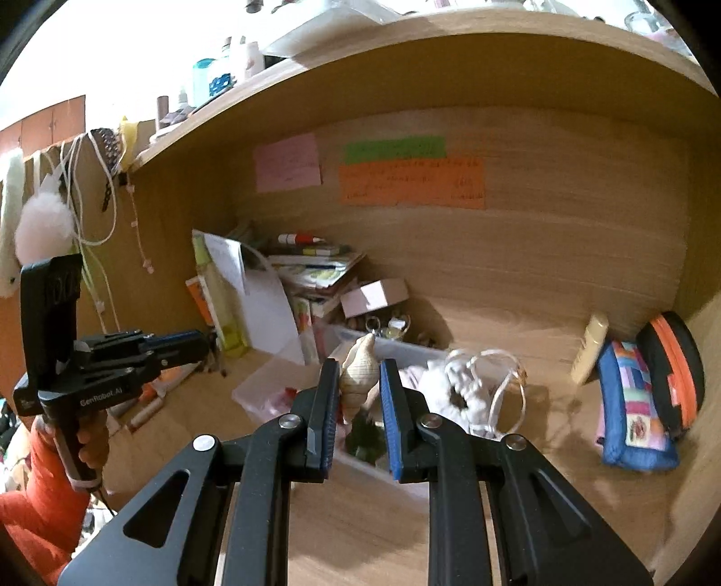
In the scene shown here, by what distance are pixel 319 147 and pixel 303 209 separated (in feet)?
0.36

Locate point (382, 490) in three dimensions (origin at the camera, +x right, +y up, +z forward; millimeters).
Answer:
(23, -167, 204)

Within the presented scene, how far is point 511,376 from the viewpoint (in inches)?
7.51

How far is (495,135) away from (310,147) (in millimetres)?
271

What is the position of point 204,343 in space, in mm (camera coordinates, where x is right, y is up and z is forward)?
(-119, -34, 195)

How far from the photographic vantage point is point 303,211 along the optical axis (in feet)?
1.47

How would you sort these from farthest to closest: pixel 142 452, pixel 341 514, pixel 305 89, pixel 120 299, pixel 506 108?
pixel 120 299
pixel 142 452
pixel 506 108
pixel 341 514
pixel 305 89

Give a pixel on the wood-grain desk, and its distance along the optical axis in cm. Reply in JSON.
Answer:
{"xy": [496, 316], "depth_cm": 36.4}

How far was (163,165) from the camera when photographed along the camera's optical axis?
0.33 meters

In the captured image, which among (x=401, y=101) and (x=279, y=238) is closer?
(x=401, y=101)

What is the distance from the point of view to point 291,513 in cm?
21.4

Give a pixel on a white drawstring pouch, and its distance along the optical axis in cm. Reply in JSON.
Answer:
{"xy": [455, 388], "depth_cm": 21.5}

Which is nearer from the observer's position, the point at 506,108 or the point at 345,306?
the point at 506,108

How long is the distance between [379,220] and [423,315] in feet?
0.52

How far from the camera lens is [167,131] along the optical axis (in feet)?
0.74

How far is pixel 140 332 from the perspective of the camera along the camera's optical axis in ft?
0.65

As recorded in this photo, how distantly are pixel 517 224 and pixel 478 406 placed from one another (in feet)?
0.74

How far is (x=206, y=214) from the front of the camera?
0.47 m

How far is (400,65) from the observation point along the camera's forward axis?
144mm
